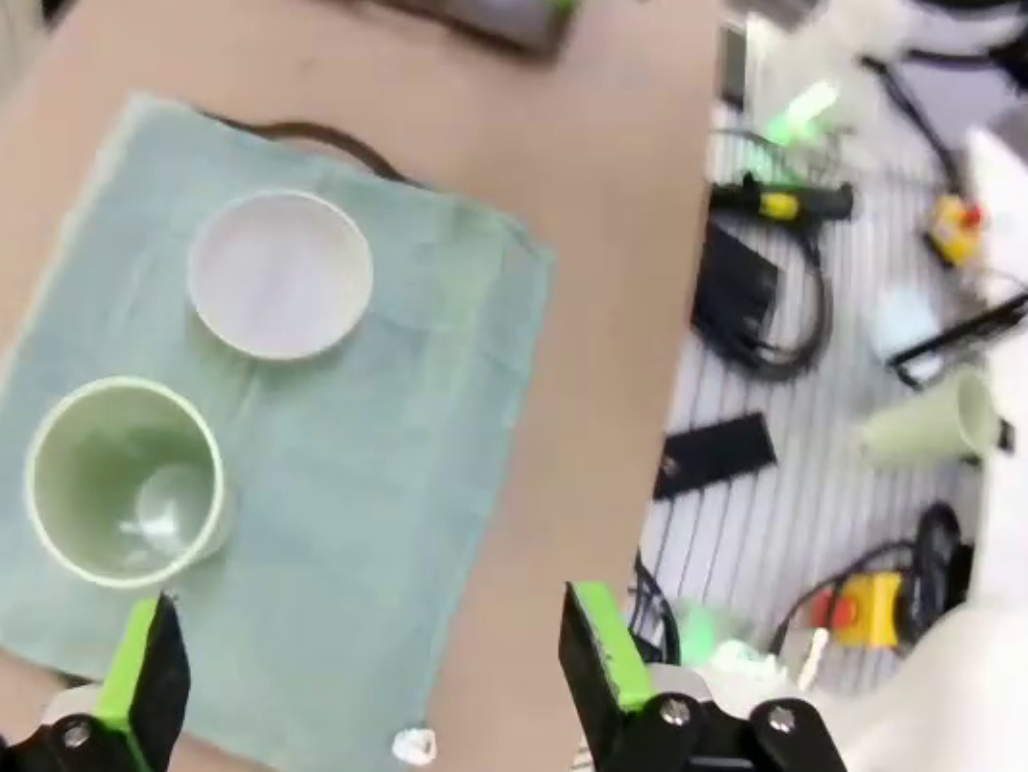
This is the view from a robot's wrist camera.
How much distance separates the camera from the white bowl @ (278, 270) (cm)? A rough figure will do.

47 cm or so.

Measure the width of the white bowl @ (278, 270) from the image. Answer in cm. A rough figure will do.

12 cm, roughly.

